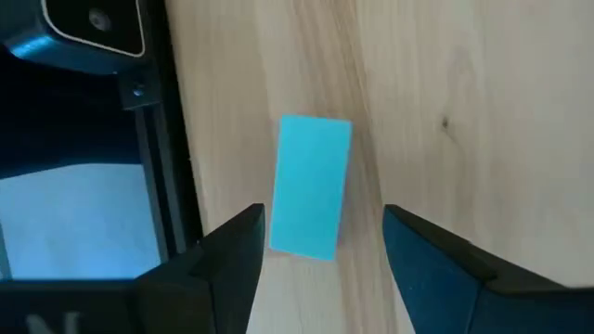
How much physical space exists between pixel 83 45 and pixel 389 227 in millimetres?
130

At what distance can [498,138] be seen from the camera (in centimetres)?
12.0

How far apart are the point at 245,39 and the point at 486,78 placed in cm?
10.7

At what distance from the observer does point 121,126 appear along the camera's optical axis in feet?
0.52

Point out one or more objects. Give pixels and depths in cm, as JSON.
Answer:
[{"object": "mint-teal block", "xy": [312, 186], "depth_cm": 12.9}]

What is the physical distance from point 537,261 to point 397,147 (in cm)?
7.2

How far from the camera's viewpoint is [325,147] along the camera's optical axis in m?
0.13

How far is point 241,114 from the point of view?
14.9 centimetres

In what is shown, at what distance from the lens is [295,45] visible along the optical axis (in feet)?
0.45

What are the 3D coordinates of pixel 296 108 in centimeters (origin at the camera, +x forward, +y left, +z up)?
(14.1, -0.1, 2.7)

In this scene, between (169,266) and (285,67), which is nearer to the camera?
(169,266)

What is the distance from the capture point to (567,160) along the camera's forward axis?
0.377 ft

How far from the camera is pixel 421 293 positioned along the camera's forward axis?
0.08 m

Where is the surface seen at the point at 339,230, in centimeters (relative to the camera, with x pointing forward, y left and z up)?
(14.1, -2.1, -3.1)

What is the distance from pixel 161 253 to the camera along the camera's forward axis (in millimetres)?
163

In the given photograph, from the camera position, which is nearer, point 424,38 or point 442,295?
point 442,295

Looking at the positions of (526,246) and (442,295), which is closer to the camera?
(442,295)

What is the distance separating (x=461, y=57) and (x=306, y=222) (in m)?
0.09
